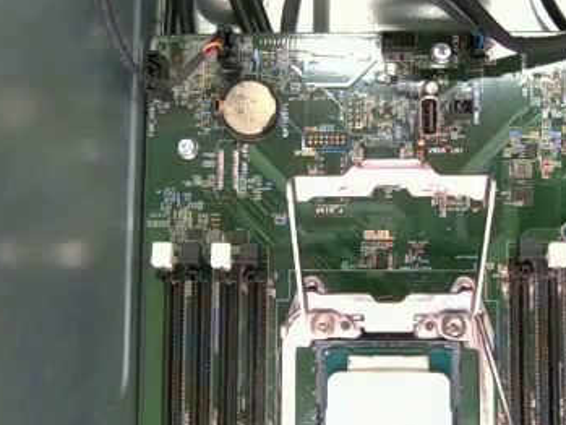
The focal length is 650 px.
The photo places the cpu cover at column 394, row 188 at a depth of 23 centimeters.
Relative to the camera, the spot at column 307, row 54 sits at a depth of 24 centimeters.
The segment joining the cpu cover at column 394, row 188 and the spot at column 307, row 54 has a length of 6 centimeters.
Judging by eye, the dull-silver cpu at column 390, row 401 is 22 centimeters from the camera.
Looking at the spot at column 276, row 103 and the spot at column 39, row 42, the camera sits closer to the spot at column 39, row 42.
From where the picture was taken, the spot at column 563, row 174 is about 23 centimeters away.
From the viewpoint of this photo, the spot at column 417, row 289 is 23 centimeters away.
The distance of the dull-silver cpu at column 390, row 401 from the spot at column 135, row 276 is about 10 centimeters.
